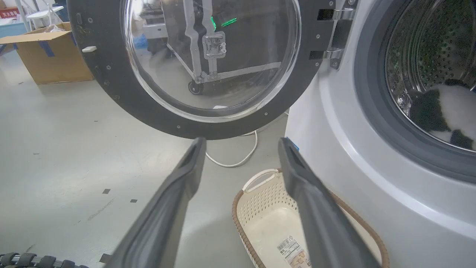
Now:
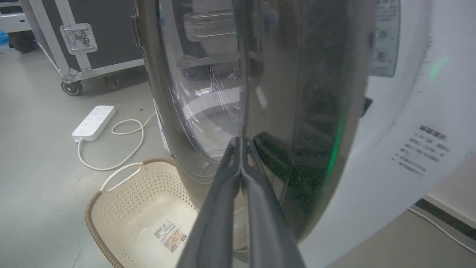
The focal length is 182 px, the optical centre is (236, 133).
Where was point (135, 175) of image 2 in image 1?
[268, 181]
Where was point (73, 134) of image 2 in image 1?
hidden
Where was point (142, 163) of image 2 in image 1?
[277, 171]
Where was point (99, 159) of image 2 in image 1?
[220, 155]
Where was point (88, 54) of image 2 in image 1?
[217, 59]
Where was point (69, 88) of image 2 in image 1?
[193, 88]
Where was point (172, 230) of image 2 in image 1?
[296, 249]
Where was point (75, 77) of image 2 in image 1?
[204, 79]
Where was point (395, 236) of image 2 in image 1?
out of view
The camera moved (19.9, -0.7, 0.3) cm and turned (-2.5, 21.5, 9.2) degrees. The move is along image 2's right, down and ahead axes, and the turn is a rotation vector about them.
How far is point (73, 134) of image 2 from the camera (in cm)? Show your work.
In image 1: hidden, so can't triangulate
Depth ≈ 74.3 cm
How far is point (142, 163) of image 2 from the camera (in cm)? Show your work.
In image 1: (277, 171)
Lens distortion: small
Corrected for the turn = (277, 171) rotated by (2.5, -21.5, -9.2) degrees = (213, 161)
Disparity in x = 213 - 142 = 71 px
Pixels from centre = 213 - 236 = -23 px
Depth = (focal length * move right - pixels from centre * move ahead) / disparity = (182 * 19.9 - (-23) * 0.3) / 71 = (3621.8 - (-6.9)) / 71 = 3628.7 / 71 = 51.1 cm
